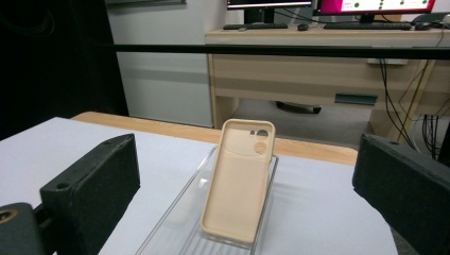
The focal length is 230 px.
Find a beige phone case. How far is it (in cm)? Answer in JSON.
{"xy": [239, 179], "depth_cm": 32.2}
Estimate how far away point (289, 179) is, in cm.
39.2
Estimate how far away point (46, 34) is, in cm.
131.5
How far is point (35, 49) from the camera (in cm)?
129.9
